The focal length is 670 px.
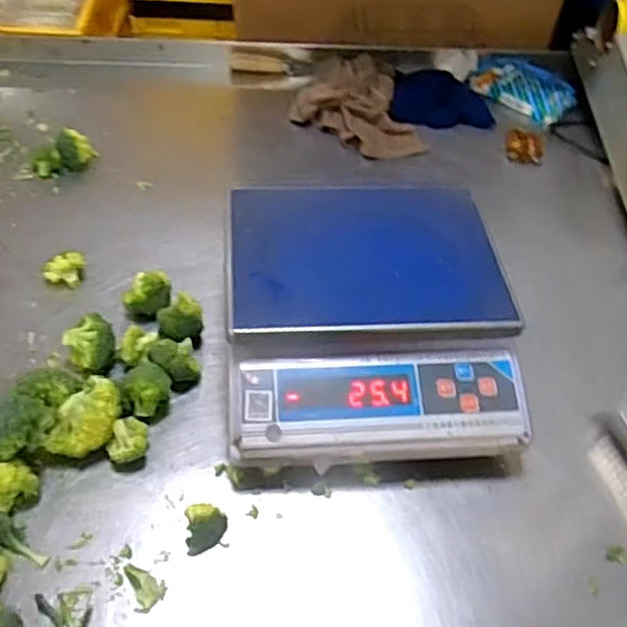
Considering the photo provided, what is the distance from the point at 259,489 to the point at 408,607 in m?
0.162

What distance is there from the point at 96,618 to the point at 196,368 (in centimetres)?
24.5

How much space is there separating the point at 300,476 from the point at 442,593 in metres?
0.157

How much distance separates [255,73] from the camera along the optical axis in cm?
108.3

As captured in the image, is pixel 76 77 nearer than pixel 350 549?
No

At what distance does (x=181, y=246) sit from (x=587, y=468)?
1.648 feet

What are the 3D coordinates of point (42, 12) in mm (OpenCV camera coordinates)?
(-690, -767, 1702)

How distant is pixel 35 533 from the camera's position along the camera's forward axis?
56.6 centimetres

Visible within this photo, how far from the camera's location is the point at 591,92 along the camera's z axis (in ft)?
3.347

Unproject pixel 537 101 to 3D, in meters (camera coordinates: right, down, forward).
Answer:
(0.354, -0.335, 1.054)

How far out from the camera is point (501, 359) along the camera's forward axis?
24.99 inches

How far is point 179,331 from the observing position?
691 millimetres

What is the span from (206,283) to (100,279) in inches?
4.91

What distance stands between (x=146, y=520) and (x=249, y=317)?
199 mm

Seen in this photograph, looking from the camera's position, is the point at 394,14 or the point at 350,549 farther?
the point at 394,14

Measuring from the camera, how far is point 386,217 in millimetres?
700

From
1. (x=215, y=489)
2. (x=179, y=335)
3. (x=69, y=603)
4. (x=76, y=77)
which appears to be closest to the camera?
(x=69, y=603)

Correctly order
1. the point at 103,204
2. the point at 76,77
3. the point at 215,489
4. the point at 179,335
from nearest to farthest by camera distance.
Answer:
the point at 215,489 → the point at 179,335 → the point at 103,204 → the point at 76,77

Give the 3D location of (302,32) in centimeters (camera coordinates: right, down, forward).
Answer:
(-1.8, -46.5, 110.6)

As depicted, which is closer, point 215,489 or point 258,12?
point 215,489

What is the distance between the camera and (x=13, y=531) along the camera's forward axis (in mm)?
565

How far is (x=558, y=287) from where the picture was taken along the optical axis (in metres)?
0.827

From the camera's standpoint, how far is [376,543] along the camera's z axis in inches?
22.85
